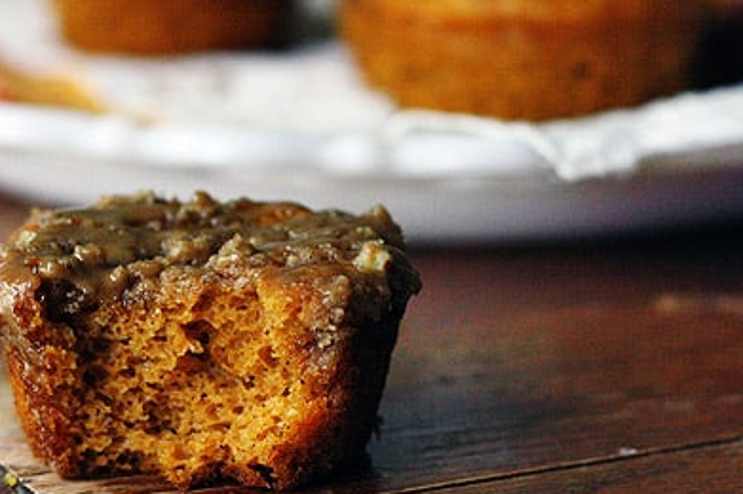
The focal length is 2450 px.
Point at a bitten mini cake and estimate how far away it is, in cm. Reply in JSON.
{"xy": [200, 335], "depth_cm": 38.2}
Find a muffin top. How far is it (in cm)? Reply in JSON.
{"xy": [200, 242], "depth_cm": 38.5}
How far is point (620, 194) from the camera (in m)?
0.499
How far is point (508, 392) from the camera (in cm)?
42.6
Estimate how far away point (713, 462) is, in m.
0.394
